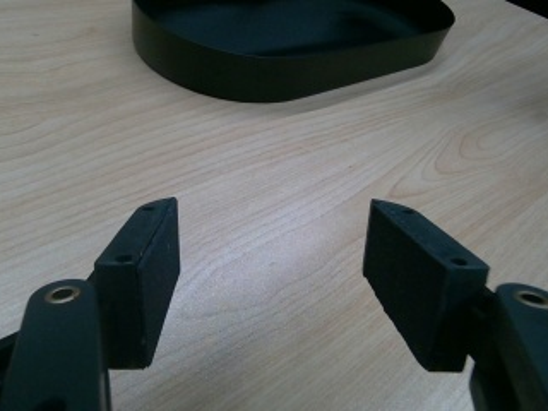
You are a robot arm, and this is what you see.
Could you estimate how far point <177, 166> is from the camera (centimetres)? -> 18.3 centimetres
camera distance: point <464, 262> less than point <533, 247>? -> yep
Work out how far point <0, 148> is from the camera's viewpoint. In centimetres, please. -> 16.4 centimetres
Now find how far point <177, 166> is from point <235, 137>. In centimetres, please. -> 4.2 centimetres
